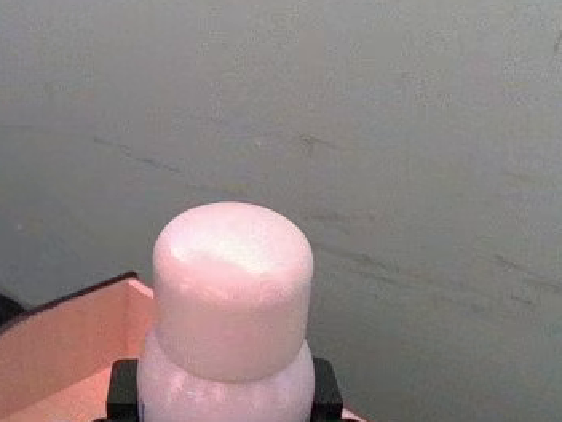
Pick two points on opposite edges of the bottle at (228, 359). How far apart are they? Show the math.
Real span ≈ 3.8 cm
Opposite edges: (139, 361), (310, 359)
Span in pixels = √((310 − 139)² + (361 − 359)²) = 171 px
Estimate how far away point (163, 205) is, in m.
0.431
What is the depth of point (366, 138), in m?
0.324
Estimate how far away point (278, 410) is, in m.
0.132
